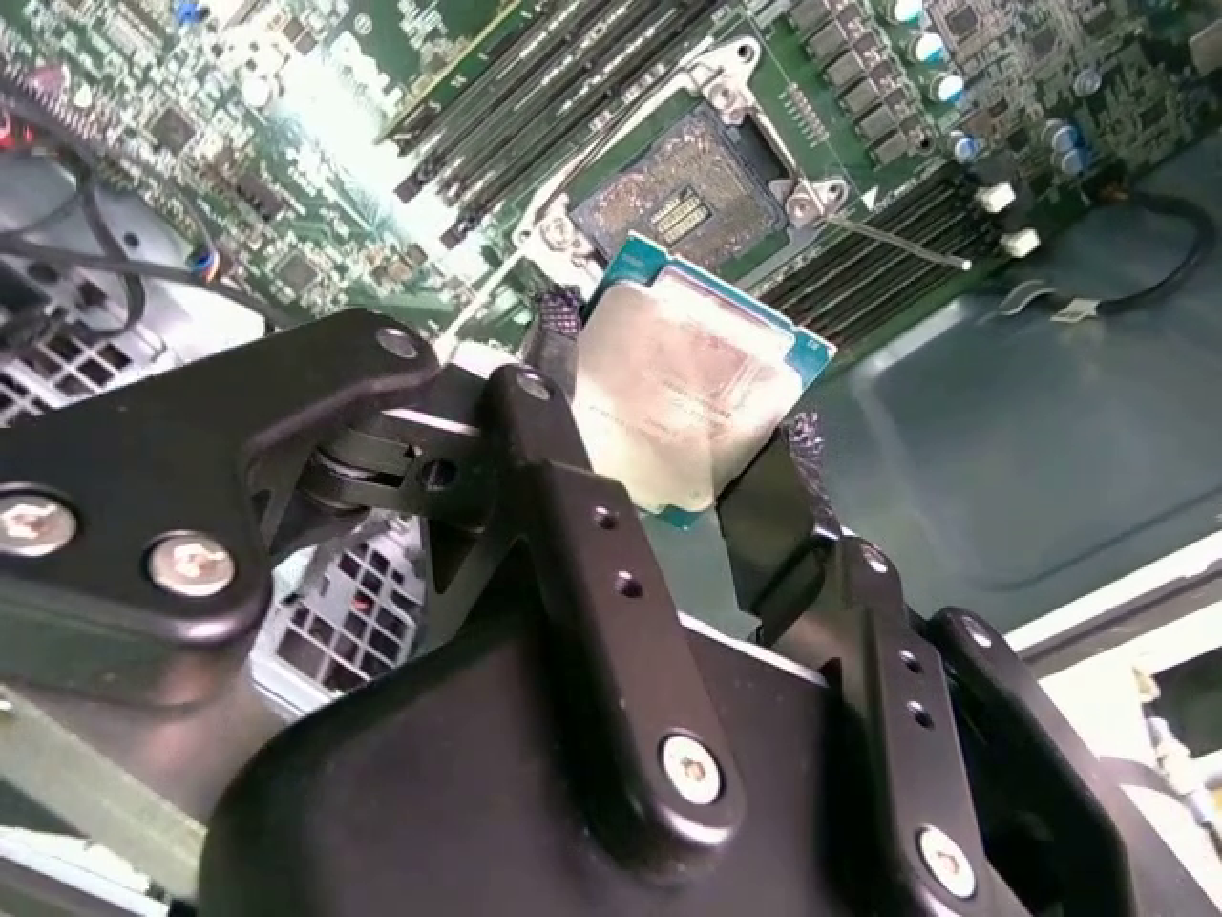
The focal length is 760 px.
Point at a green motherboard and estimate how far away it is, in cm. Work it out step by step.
Position in the image: (375, 151)
Edge pixels: (119, 174), (1137, 174)
Span in pixels = 1137 − 119 = 1018 px
Physical span ≈ 35.1 cm
Distance from the camera = focal length × physical span ÷ span in pixels = 760 × 35.1 ÷ 1018 = 26.2 cm
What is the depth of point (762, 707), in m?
0.08
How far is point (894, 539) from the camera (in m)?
0.23
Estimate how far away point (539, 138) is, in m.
0.25
